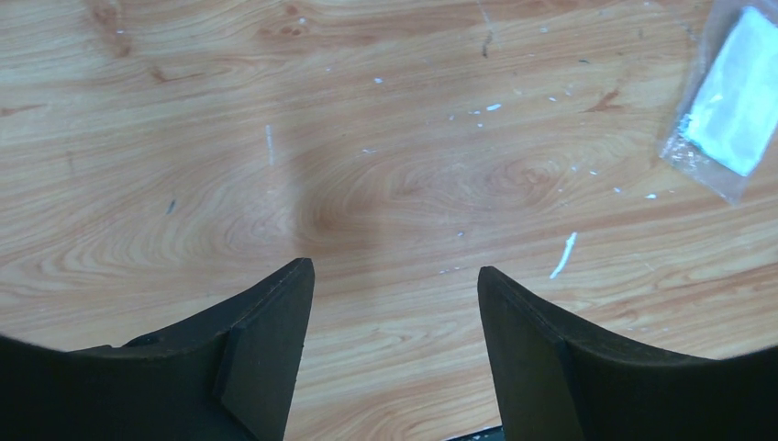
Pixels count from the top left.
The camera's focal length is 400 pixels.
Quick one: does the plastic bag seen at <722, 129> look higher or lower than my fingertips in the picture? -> higher
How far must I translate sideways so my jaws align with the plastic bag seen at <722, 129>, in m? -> right by 0.207 m
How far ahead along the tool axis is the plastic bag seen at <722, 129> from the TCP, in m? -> 0.130 m
